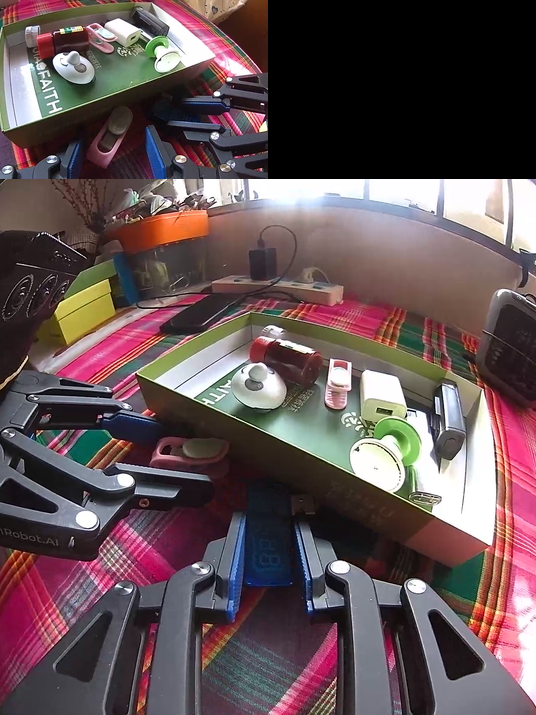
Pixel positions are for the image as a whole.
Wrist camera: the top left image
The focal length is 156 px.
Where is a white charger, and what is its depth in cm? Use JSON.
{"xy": [124, 36], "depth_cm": 18.5}
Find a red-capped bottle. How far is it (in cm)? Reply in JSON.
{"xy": [65, 41], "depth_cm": 15.1}
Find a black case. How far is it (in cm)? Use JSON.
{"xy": [149, 22], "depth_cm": 21.3}
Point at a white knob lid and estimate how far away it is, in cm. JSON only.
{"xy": [73, 68], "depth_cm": 13.4}
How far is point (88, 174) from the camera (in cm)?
10.7
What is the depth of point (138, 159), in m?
0.120
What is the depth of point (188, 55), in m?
0.214
